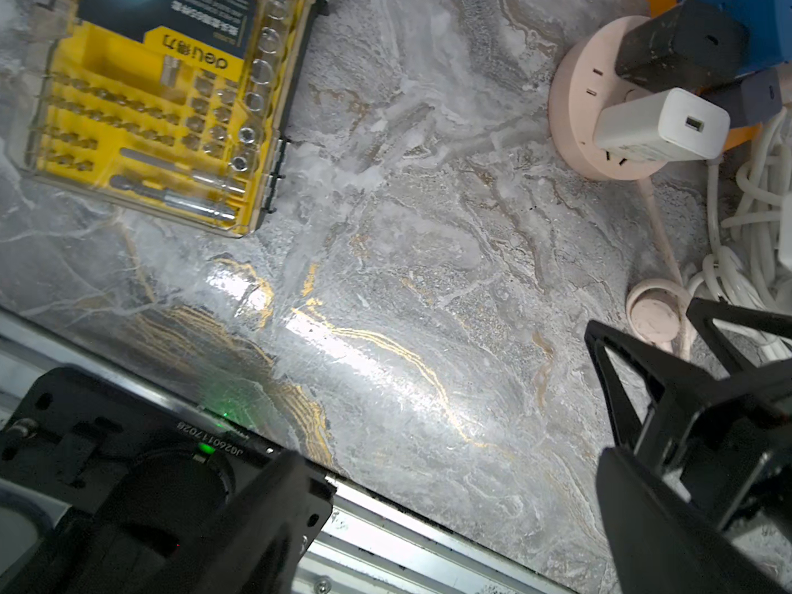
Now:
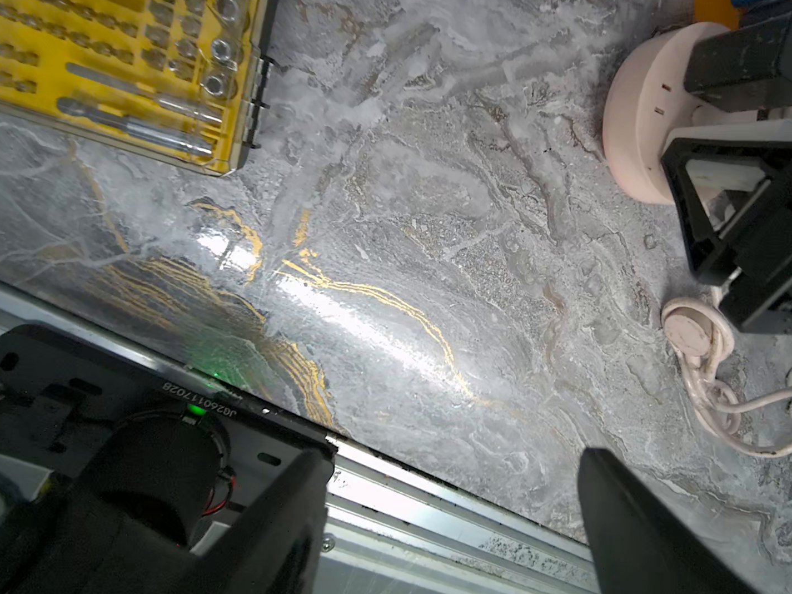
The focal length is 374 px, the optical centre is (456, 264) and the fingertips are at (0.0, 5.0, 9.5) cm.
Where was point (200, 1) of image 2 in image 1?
[232, 95]
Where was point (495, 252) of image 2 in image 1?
[486, 300]
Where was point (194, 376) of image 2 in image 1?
[206, 416]
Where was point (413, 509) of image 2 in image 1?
[409, 553]
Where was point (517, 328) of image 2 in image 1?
[509, 372]
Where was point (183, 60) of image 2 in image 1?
[215, 142]
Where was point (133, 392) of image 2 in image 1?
[149, 431]
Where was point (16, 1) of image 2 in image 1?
[85, 100]
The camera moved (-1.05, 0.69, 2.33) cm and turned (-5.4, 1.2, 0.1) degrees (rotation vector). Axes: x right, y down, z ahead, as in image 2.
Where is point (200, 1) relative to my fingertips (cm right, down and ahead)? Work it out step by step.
Same point in image 1: (232, 95)
Lens distortion: small
Without the rotation = (232, 95) rotated by (5.4, -1.2, -0.1) degrees = (209, 48)
Shift in y = 48 - 1 = 47 px
Pixels from centre = 48 - 264 = -216 px
Depth = (focal length * move down - pixels from centre * move ahead) / shift = (374 * 0.69 - (-216) * 2.33) / 47 = (258.06 - (-503.28)) / 47 = 761.34 / 47 = 16.2 cm
Right of the camera: about -11.1 cm
Down from the camera: about -10.7 cm
Offset = (right, down, depth) - fingertips = (-11.1, -10.7, 16.2) - (0.0, 5.0, 9.5) = (-11.1, -15.7, 6.7) cm
Between the fingers? no
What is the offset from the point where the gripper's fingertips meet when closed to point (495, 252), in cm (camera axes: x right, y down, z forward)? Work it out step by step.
Same point in image 1: (486, 300)
Lens distortion: small
Without the rotation = (486, 300) rotated by (5.4, -1.2, -0.1) degrees = (478, 265)
Shift in x = 478 - 495 = -17 px
Pixels from centre = 478 - 456 = 22 px
Depth = (focal length * move right - pixels from centre * move ahead) / shift = (374 * (-1.05) - 22 * 2.33) / (-17) = (-392.7 - 51.26) / (-17) = -443.96 / (-17) = 26.1 cm
Right of the camera = (x - centre x) * depth / focal length = (495 - 456) * 26.1 / 374 = 2.7 cm
Down from the camera = (y - centre y) * depth / focal length = (252 - 264) * 26.1 / 374 = -0.8 cm
Offset = (right, down, depth) - fingertips = (2.7, -0.8, 26.1) - (0.0, 5.0, 9.5) = (2.7, -5.8, 16.6) cm
Between the fingers? no
